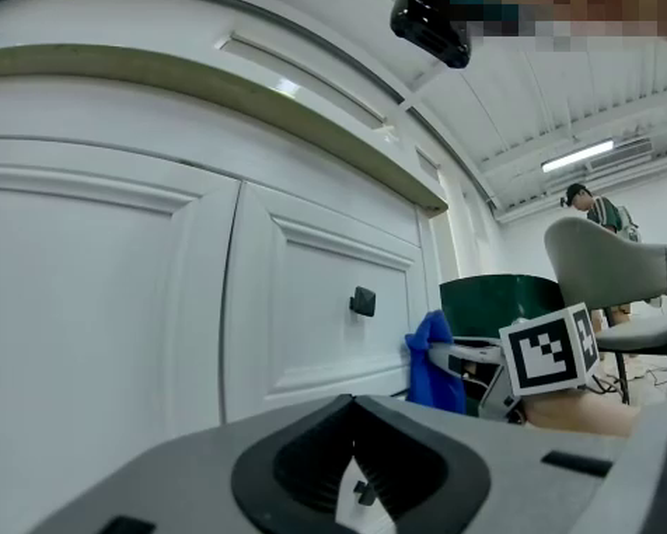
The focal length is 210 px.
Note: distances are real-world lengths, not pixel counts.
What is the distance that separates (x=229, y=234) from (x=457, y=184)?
3.175m

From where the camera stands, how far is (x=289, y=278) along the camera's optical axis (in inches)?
7.89

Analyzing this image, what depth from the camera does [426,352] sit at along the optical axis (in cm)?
24.8

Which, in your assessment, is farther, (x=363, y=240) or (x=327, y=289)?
(x=363, y=240)

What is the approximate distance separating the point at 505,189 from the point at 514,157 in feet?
2.768

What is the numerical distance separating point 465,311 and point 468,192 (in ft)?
10.254

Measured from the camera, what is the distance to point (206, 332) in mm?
143

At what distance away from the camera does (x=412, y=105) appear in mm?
1902

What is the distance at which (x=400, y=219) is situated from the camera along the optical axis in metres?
0.343

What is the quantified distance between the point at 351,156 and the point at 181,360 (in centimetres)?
30.8

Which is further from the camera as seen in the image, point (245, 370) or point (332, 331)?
point (332, 331)

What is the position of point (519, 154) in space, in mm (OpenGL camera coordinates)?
(2624, 1740, -2282)

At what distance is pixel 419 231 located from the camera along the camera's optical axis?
369mm

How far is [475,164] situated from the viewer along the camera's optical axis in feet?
8.812

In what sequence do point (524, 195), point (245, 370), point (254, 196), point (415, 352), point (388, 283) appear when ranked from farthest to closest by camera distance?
point (524, 195) > point (388, 283) > point (415, 352) > point (254, 196) > point (245, 370)

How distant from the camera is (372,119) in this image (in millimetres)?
1864

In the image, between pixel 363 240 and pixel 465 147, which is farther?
pixel 465 147

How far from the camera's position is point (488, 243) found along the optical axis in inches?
102.08

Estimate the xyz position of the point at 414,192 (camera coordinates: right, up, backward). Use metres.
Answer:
(0.143, 0.138, -0.362)

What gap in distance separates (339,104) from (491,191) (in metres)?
2.984

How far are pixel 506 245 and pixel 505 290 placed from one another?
3.788 m

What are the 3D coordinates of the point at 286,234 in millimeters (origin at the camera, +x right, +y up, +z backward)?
(-46, 32, -208)

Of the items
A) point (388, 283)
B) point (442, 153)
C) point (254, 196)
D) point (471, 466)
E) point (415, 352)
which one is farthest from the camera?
point (442, 153)
